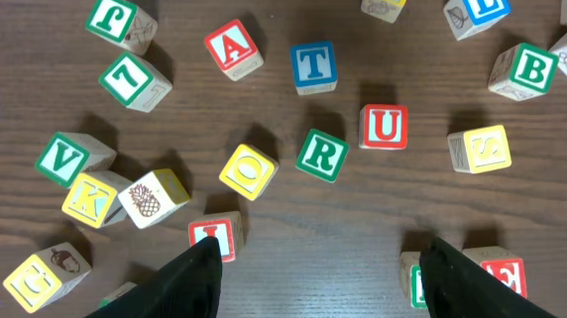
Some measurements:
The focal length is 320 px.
(1) Fingertips to the yellow-faced cube at [478, 146], what's the distance?
Solution: About 0.174 meters.
(2) Relative to my gripper, is the blank yellow cube at [92, 205] on the left or the right?
Solution: Left.
(3) To line the hand up with the yellow block at [33, 283], how far left or right, and how far up or down?
Solution: 0.195 meters left / 0.112 meters down.
